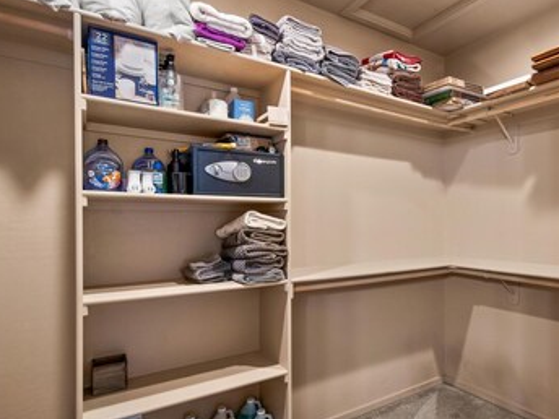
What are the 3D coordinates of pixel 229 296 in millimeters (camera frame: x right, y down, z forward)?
(-205, 434, 1943)

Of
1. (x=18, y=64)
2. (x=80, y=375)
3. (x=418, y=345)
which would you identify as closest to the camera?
(x=80, y=375)

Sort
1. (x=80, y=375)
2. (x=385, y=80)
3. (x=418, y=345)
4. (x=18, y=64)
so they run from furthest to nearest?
(x=418, y=345) → (x=385, y=80) → (x=18, y=64) → (x=80, y=375)

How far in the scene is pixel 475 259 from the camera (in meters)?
2.26

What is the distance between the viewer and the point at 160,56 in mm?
1658

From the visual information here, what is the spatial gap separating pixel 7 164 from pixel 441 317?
2495 millimetres

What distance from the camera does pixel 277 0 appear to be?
2142 millimetres

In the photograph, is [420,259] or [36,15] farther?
[420,259]

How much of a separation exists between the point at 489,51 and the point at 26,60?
2.42 m

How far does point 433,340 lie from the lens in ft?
8.13

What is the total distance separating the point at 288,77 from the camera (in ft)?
5.67

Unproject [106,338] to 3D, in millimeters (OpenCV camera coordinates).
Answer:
(-663, 538, 1740)

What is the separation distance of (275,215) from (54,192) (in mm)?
841

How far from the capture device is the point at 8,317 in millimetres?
1646

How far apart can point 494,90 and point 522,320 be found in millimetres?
1382

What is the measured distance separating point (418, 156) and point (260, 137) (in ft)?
4.01

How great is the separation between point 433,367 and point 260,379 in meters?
1.47

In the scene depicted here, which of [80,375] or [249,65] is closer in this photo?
[80,375]

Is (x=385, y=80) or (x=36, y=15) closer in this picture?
(x=36, y=15)

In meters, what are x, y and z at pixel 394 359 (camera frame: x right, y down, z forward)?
(0.78, 1.00, 2.33)

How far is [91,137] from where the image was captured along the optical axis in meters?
1.76

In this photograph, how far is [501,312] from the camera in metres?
2.08

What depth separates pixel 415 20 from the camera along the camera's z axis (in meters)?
2.24
